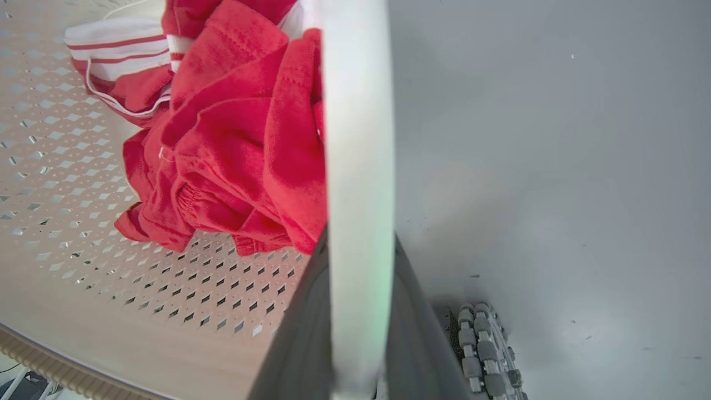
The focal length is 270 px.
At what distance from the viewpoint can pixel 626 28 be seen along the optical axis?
26.8 centimetres

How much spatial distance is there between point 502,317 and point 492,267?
0.115 m

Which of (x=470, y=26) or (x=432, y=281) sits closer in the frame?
(x=470, y=26)

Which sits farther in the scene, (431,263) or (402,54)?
(431,263)

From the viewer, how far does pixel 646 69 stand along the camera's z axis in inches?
10.84

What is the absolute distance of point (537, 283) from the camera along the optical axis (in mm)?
442

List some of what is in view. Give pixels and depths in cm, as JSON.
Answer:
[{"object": "ridged grey wheel", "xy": [483, 344], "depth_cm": 36.7}]

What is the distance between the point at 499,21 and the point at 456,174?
19.3 centimetres

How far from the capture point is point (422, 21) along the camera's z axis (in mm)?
322

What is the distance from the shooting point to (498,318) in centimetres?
49.0

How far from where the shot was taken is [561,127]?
337 millimetres

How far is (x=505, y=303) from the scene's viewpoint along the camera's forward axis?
474 mm

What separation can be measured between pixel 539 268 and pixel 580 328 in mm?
146

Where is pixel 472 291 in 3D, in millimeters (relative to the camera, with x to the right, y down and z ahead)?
(208, 164, 477)

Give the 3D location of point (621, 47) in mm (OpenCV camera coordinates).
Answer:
(285, -160, 275)

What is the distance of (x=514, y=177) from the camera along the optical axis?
0.385 metres

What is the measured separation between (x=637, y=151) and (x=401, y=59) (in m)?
0.312
